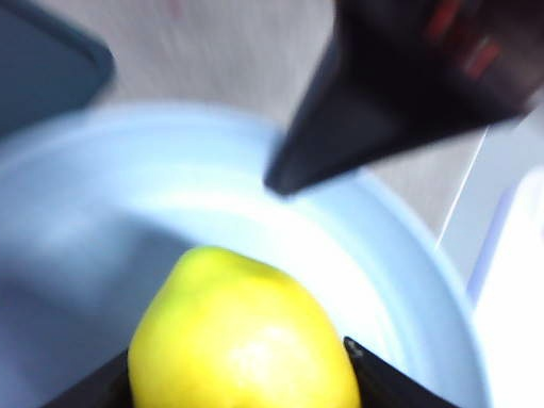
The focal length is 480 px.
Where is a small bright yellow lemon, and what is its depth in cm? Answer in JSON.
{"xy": [248, 385], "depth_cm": 9.1}
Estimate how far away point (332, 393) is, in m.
0.097
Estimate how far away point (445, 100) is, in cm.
12.5
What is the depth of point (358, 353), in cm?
11.9
